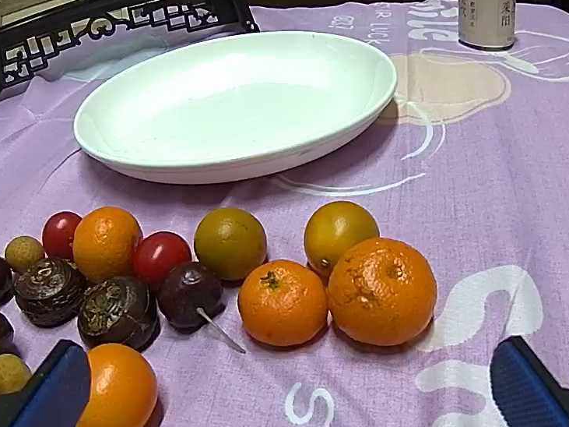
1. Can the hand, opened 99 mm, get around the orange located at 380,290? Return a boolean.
True
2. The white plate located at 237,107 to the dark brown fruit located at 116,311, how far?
Approximately 236 mm.
